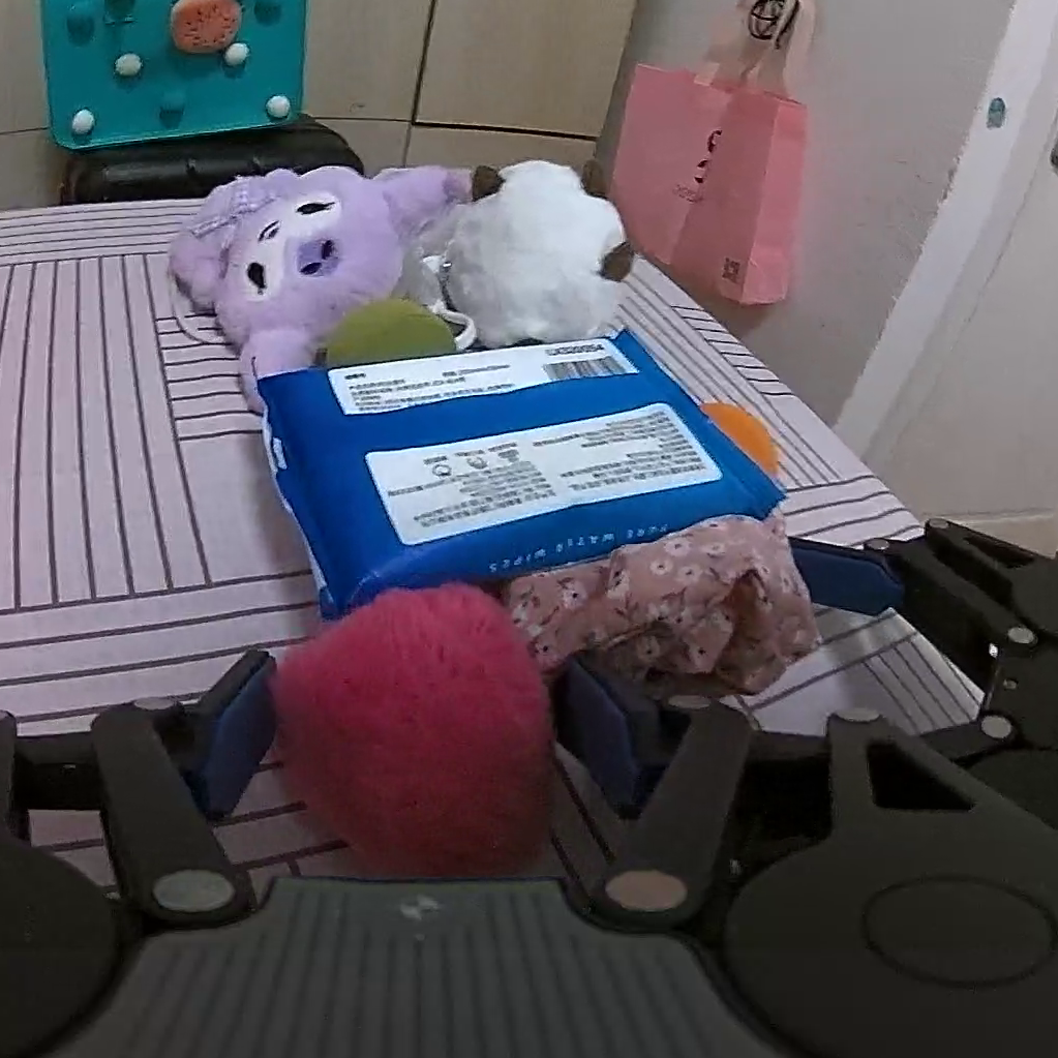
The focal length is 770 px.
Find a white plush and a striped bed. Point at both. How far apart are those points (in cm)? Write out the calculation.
White plush: at (530, 253), depth ≈ 27.6 cm
Striped bed: at (65, 428), depth ≈ 22.9 cm
Gap in the image plane ≈ 16.9 cm
Depth gap = 27.6 − 22.9 = 4.7 cm
Distance = √(gap in the image plane² + depth gap²) = √(16.9² + 4.7²) = 17.5 cm
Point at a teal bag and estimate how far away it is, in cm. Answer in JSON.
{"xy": [173, 44], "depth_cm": 71.3}
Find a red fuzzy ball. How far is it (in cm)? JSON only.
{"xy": [417, 728], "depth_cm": 11.9}
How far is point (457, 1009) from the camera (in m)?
0.046
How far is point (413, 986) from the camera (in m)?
0.049
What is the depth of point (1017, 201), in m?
0.635
